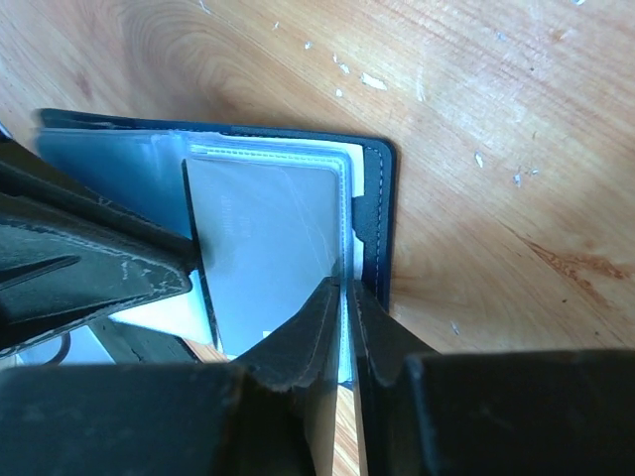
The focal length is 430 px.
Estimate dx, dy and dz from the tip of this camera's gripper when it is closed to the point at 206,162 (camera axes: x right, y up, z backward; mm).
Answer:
(-45, 44, -6)

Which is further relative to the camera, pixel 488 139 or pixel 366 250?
pixel 366 250

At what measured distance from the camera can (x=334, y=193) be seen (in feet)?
0.445

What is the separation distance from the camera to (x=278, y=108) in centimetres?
15.0

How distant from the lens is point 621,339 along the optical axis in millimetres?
98

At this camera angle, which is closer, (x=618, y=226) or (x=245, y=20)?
(x=618, y=226)

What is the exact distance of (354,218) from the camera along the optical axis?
13.6 cm

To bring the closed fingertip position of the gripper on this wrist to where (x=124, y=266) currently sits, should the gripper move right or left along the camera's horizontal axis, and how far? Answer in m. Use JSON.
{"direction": "left", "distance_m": 0.070}

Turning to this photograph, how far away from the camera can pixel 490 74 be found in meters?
0.098

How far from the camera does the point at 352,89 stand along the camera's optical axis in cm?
12.7

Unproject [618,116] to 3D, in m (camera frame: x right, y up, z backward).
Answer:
(0.063, 0.025, -0.084)

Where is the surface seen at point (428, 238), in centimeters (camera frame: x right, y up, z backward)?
(3.4, 0.0, -12.7)

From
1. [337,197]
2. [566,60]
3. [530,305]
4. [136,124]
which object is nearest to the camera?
[566,60]

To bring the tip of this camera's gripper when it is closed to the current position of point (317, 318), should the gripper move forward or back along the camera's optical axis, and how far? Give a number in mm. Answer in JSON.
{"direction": "back", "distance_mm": 48}

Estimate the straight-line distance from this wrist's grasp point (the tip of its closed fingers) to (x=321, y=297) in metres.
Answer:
0.031

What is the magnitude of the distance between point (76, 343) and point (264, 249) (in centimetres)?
34.9

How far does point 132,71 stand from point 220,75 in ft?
0.226

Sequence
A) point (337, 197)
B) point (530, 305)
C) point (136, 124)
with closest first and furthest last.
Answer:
point (530, 305) < point (337, 197) < point (136, 124)

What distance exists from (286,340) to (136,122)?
13.0 centimetres

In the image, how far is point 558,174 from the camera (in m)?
0.096

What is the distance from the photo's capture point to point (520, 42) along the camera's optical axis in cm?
9.2

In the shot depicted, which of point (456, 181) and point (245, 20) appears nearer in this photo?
point (456, 181)

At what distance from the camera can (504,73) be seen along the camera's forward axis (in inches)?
3.79

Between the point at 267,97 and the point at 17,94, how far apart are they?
0.272 m

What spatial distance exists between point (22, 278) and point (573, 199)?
0.163m

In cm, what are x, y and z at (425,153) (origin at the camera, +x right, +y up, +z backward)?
(3.0, 2.4, -11.8)

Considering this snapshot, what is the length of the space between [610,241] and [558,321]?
0.087ft
